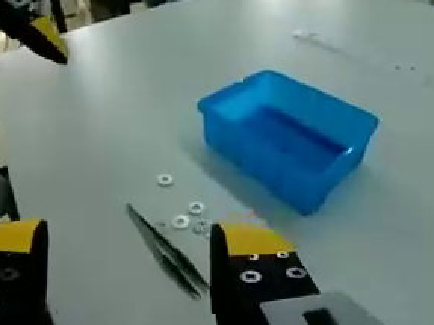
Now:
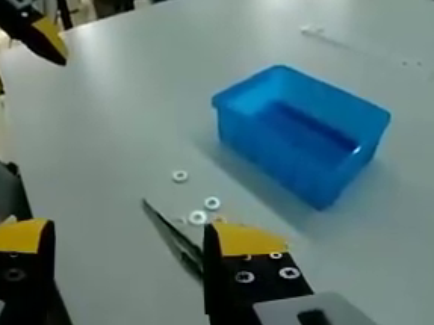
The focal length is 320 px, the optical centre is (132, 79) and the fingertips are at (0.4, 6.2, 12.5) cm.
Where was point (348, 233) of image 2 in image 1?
[337, 237]
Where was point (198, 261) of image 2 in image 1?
[178, 264]
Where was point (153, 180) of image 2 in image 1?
[139, 184]
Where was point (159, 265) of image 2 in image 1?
[143, 269]
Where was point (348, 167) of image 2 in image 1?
[335, 171]
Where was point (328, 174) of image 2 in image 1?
[315, 179]
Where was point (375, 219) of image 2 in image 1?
[362, 224]
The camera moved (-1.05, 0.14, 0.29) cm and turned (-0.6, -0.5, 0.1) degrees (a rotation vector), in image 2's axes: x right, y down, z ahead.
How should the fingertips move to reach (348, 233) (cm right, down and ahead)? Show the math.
Match in image 1: (337, 237)
Lens distortion: too large to triangulate
Depth ≈ 20.2 cm
Right of the camera ≈ 18.3 cm
Down from the camera ≈ 13.1 cm
From the fingertips = (right, down, depth) − fingertips = (18.3, 13.1, 20.2) − (0.4, 6.2, 12.5) = (17.9, 6.9, 7.7) cm
Would closing now pinch that exact spot? no
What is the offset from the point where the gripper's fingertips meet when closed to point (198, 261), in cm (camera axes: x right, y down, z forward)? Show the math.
Match in image 1: (178, 264)
Lens distortion: too large to triangulate
Depth ≈ 22.1 cm
Right of the camera ≈ 5.3 cm
Down from the camera ≈ 14.4 cm
From the fingertips = (right, down, depth) − fingertips = (5.3, 14.4, 22.1) − (0.4, 6.2, 12.5) = (4.9, 8.2, 9.6) cm
Would closing now pinch that exact spot? no
